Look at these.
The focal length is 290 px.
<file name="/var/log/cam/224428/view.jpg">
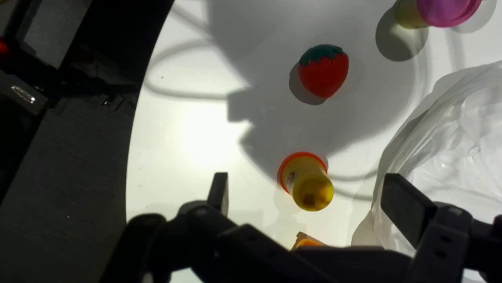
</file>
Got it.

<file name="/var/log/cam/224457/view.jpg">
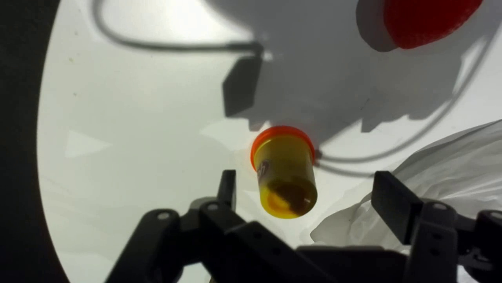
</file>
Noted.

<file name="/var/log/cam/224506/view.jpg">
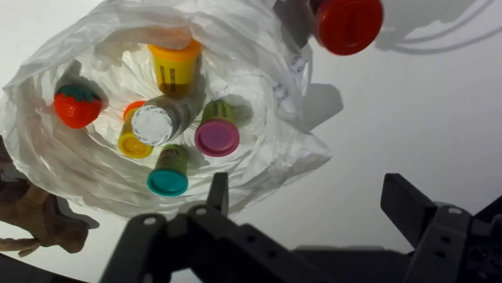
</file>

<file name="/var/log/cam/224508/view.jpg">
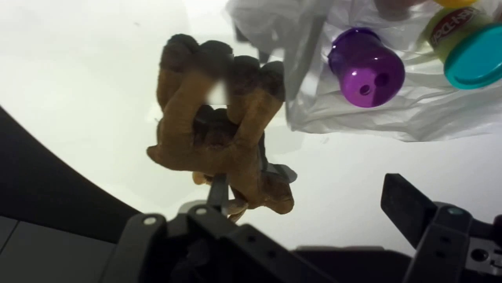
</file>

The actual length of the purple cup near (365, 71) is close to 2.6 inches.
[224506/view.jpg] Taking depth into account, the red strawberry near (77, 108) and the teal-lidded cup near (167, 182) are 5.2 inches apart.
